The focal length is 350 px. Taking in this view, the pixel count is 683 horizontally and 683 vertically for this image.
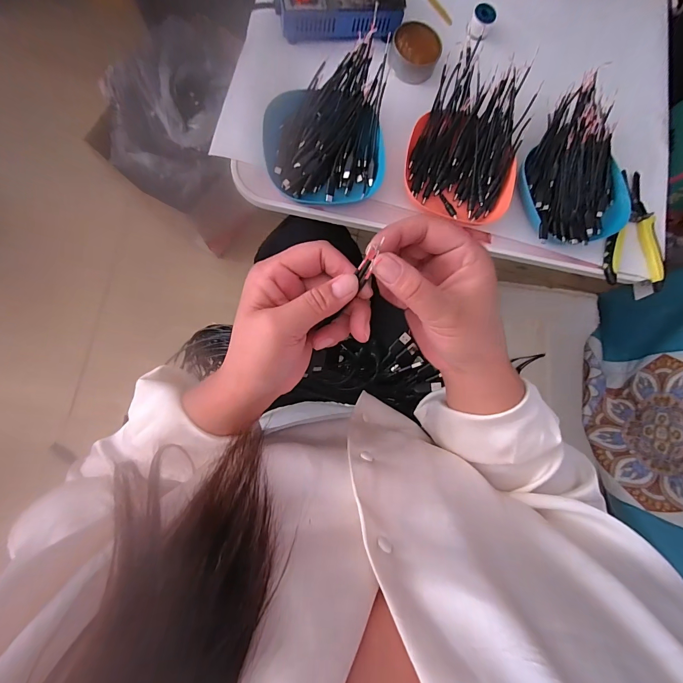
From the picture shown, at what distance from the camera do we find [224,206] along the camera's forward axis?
741 millimetres

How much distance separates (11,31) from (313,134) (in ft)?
4.274

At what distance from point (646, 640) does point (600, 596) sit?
0.024 meters

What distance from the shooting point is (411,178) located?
0.432 metres

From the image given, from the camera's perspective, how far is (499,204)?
0.439 metres

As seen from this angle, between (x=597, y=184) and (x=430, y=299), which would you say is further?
(x=597, y=184)

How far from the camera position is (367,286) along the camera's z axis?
0.231 m

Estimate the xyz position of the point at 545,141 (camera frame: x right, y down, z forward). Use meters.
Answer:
(0.256, -0.250, 0.440)

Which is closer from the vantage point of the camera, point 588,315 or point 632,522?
point 632,522

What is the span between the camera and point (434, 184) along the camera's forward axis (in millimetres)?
438

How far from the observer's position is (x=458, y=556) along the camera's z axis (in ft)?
0.690

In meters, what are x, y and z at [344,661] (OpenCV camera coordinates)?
(0.002, 0.148, 0.162)

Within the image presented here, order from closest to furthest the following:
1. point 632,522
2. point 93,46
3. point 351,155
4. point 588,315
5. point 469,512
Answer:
1. point 469,512
2. point 351,155
3. point 632,522
4. point 588,315
5. point 93,46

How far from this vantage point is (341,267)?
229 mm

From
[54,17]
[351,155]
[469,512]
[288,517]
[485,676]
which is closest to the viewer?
[485,676]

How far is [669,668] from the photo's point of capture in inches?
6.71

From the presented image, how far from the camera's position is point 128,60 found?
56.4 centimetres

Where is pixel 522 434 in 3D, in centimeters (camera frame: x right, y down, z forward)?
(14.4, 7.4, 27.8)

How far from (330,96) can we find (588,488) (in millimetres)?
490

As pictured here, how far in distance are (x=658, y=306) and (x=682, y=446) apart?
288mm

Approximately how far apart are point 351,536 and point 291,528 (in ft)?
0.127

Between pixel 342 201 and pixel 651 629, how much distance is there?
429mm
